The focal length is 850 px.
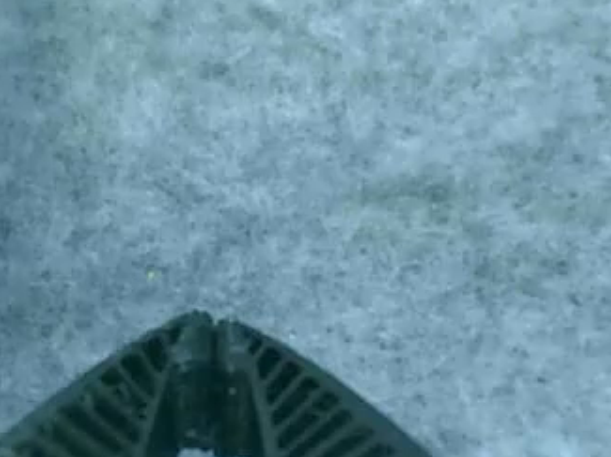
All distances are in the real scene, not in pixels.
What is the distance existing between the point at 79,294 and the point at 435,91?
2.68 inches

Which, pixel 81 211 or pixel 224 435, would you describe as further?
pixel 81 211

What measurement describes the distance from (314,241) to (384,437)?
0.045 metres

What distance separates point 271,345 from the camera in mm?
118

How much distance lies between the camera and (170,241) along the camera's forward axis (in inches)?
5.52

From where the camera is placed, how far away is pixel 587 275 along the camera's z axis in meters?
0.137

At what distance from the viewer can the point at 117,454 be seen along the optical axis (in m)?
0.098

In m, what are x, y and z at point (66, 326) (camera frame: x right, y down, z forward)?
(-0.039, 0.016, 0.140)

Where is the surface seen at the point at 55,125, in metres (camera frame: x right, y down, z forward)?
(-0.043, -0.018, 0.143)

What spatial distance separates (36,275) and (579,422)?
0.296 ft

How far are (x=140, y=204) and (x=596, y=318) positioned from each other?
7.6 cm

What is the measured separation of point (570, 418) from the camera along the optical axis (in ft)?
0.445

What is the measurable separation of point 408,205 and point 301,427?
0.048m

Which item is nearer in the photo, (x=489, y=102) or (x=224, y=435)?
(x=224, y=435)

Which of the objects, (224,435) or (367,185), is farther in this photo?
(367,185)

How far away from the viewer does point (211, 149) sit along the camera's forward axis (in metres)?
0.141

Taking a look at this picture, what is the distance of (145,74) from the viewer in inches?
5.62

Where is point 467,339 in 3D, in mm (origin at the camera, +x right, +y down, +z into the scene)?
(26, 18, 137)

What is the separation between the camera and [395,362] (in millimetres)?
137

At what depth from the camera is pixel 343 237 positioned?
0.139m
